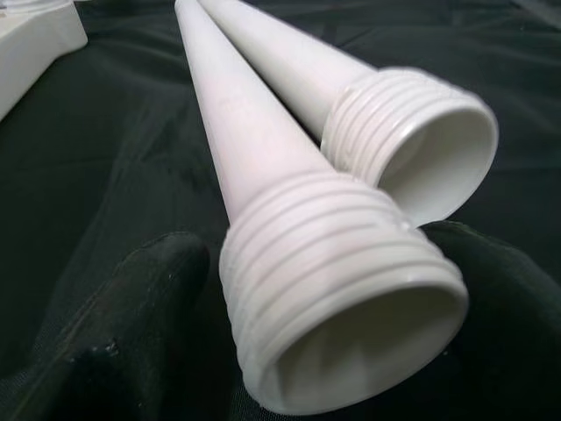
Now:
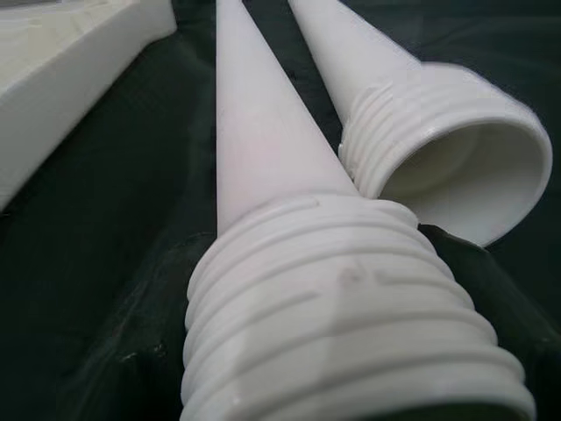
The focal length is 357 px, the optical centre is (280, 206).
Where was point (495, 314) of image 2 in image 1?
on the gripper
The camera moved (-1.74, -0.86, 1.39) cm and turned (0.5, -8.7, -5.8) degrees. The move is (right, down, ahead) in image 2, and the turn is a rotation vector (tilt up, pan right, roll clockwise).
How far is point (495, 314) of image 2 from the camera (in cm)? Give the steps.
In image 1: it moves with the camera, so can't triangulate
Depth ≈ 6.4 cm
